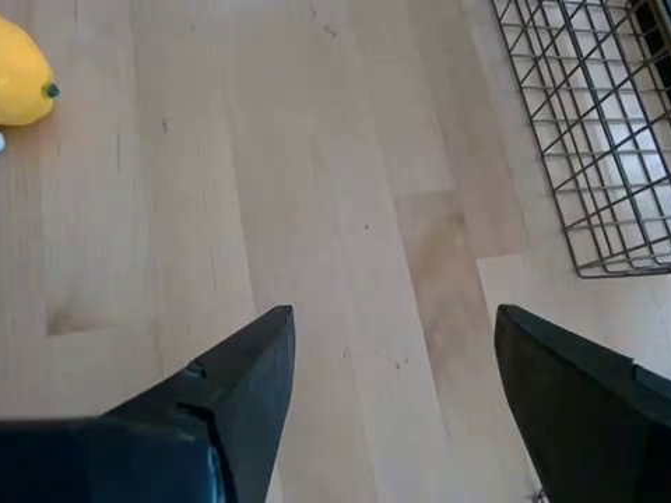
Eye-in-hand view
Input: Along the viewing direction, how far away is the surface at (x=71, y=193)?
Output: Roughly 23.2 cm.
Input: I want to know how far the surface at (x=31, y=112) is from the surface at (x=351, y=377).
Output: Roughly 20.4 cm.
Input: Estimate how far from the lens the surface at (x=643, y=330) is.
Output: Roughly 31.0 cm.
Input: For the surface at (x=491, y=461) and the surface at (x=31, y=112), whose distance to the camera is larger?
Output: The surface at (x=491, y=461).
Input: Compute the depth of the surface at (x=351, y=377) in camera coordinates.
Output: Roughly 24.5 cm.
Input: What is the distance between the camera and the surface at (x=344, y=449)?
Output: Roughly 23.4 cm.
Input: How far is the surface at (x=344, y=449) to the surface at (x=491, y=461)?
Output: Roughly 8.8 cm.
